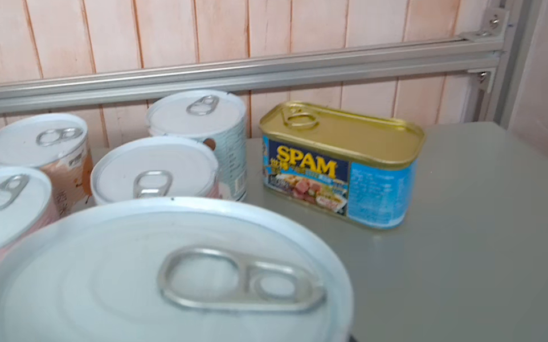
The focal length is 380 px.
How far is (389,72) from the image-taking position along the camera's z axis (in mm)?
497

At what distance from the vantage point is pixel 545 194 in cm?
32.0

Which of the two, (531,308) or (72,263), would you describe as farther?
(531,308)

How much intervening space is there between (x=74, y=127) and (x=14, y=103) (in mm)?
240

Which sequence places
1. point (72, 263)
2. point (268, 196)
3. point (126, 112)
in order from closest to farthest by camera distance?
point (72, 263) < point (268, 196) < point (126, 112)

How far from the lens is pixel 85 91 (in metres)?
0.433

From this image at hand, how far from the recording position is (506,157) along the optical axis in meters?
0.356

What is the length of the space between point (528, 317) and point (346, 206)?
9.2cm

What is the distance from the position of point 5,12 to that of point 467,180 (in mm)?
503

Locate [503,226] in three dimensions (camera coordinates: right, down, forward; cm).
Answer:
(13.1, 2.8, 29.2)

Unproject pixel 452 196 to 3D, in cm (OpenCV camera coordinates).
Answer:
(11.4, 1.3, 31.4)

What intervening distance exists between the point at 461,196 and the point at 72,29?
0.428m

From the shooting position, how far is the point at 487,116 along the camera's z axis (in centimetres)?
55.0

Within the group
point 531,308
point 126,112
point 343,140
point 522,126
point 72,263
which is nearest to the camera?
point 72,263

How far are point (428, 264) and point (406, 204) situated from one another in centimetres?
3.6

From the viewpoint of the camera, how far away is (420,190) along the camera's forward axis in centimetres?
31.7

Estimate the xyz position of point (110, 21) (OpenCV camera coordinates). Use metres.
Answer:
(-0.203, -0.176, 0.430)

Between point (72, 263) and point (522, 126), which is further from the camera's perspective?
point (522, 126)

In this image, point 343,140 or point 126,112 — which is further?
point 126,112

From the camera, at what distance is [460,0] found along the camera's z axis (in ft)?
1.662

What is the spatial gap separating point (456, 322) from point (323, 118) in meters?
0.136

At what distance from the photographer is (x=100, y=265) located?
0.280ft

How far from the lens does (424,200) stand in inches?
12.10
